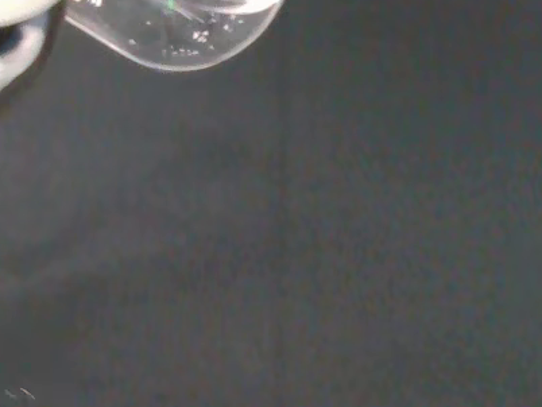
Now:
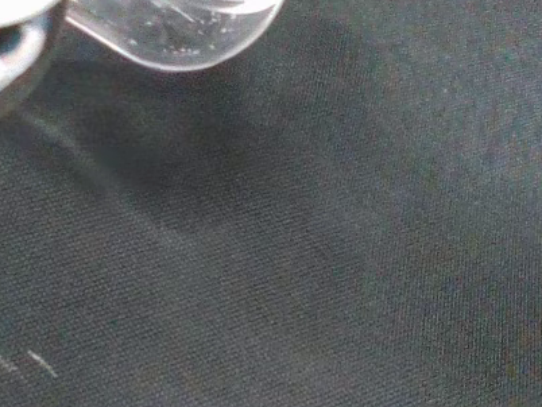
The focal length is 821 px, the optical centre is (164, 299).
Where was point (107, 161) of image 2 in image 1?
[55, 298]
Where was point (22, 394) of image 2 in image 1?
out of view
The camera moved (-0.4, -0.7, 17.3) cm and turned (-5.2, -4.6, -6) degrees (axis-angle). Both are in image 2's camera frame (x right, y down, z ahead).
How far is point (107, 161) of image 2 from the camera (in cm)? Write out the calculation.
In image 1: (55, 298)
Lens distortion: small
Corrected for the turn = (55, 298) rotated by (5.2, 4.6, 6) degrees = (126, 216)
Shift in y = 216 - 161 = 55 px
Pixels from centre = 216 - 299 = -83 px
Depth = (focal length * move down - pixels from centre * move ahead) / shift = (821 * (-0.7) - (-83) * 17.3) / 55 = (-574.7 - (-1435.9)) / 55 = 861.2 / 55 = 15.7 cm
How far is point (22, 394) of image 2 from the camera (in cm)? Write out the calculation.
In image 1: out of view, so can't triangulate
Estimated depth ≈ 13.3 cm
